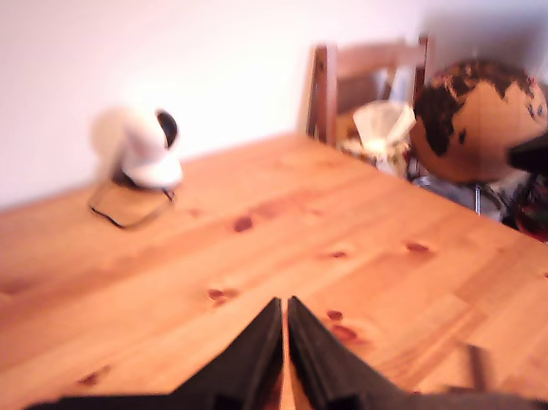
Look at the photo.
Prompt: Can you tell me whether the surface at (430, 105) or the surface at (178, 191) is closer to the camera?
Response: the surface at (178, 191)

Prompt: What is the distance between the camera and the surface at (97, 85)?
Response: roughly 62.7 cm

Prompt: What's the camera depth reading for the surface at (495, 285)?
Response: roughly 52.4 cm

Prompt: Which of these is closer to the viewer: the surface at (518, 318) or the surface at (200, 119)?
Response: the surface at (518, 318)

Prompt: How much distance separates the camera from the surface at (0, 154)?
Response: roughly 58.4 cm

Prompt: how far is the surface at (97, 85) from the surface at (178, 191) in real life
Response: roughly 18.9 cm

